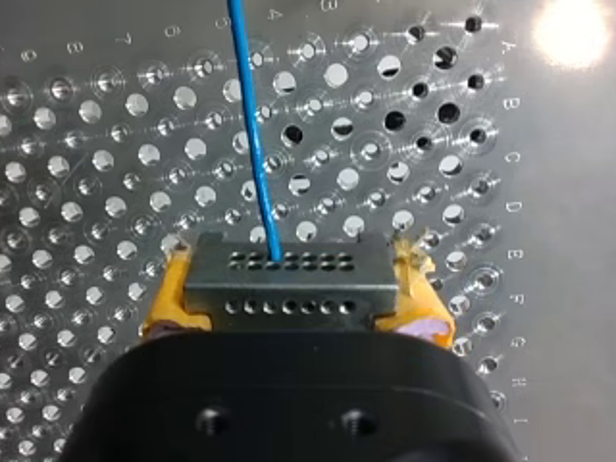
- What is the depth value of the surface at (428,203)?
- 236mm.
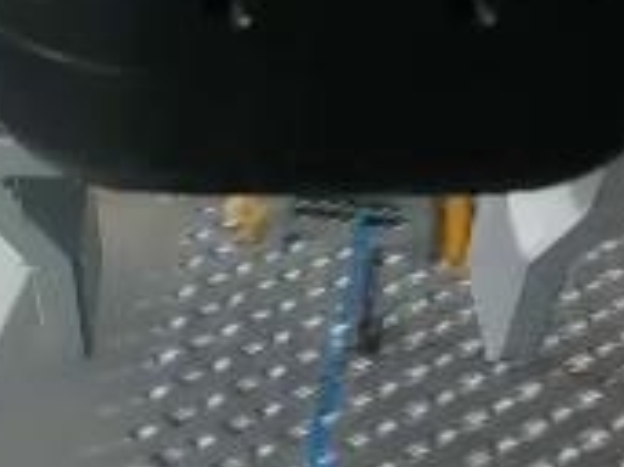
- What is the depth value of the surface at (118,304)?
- 425mm.
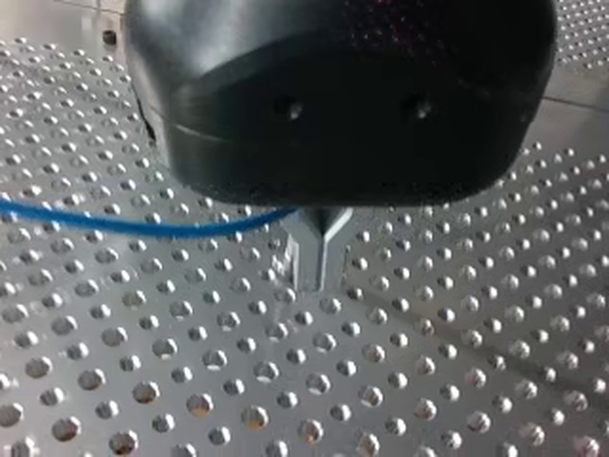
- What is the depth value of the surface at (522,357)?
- 243mm.
